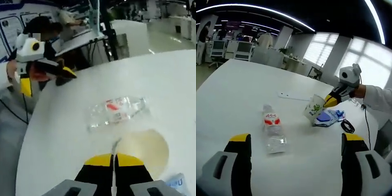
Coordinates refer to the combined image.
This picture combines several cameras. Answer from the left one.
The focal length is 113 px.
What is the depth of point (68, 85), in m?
0.505
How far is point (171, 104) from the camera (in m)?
0.305
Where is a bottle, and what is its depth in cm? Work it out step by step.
Position in the image: (118, 110)
Edge pixels: (112, 99), (118, 122)
Size in the image = √((118 − 112)² + (122 − 99)²) = 24 px
True size ≈ 6.1 cm
Distance = focal length × true size / size in the image = 113 × 6.1 / 24 = 28.7 cm
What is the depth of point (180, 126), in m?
0.249
